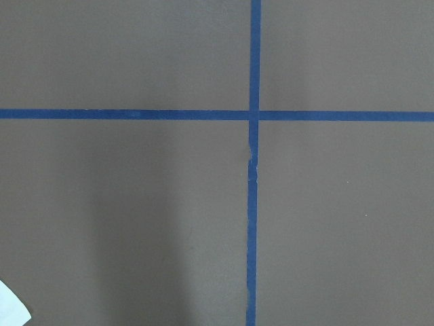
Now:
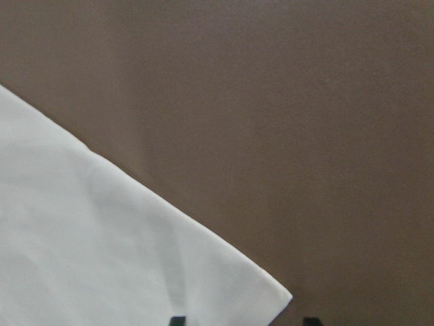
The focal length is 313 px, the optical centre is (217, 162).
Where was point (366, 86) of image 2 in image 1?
[82, 230]
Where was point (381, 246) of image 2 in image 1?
[77, 300]
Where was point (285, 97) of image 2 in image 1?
[47, 227]
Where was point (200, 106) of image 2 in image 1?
[8, 221]
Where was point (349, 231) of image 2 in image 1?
[65, 291]
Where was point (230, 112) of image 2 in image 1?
[22, 227]
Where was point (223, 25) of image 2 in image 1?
[26, 188]
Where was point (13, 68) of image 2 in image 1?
out of view
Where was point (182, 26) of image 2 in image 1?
[7, 184]
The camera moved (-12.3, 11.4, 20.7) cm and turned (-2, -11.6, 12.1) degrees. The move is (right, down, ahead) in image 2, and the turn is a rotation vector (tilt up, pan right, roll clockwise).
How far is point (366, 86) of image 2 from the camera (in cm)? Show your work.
Same point in image 1: (82, 230)
Lens distortion: small
With the camera's turn undone = (82, 230) rotated by (2, 11.6, -12.1) degrees = (167, 234)
Shift in x = 167 - 366 = -199 px
Pixels from centre = 167 - 217 = -50 px
Depth = (focal length · move right - pixels from centre · move ahead) / shift = (313 · (-12.3) - (-50) · 20.7) / (-199) = (-3849.9 - (-1035)) / (-199) = -2814.9 / (-199) = 14.1 cm
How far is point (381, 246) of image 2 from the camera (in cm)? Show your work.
Same point in image 1: (77, 300)
Lens distortion: small
With the camera's turn undone = (77, 300) rotated by (2, 11.6, -12.1) degrees = (177, 298)
Shift in x = 177 - 381 = -204 px
Pixels from centre = 177 - 217 = -40 px
Depth = (focal length · move right - pixels from centre · move ahead) / shift = (313 · (-12.3) - (-40) · 20.7) / (-204) = (-3849.9 - (-828)) / (-204) = -3021.9 / (-204) = 14.8 cm
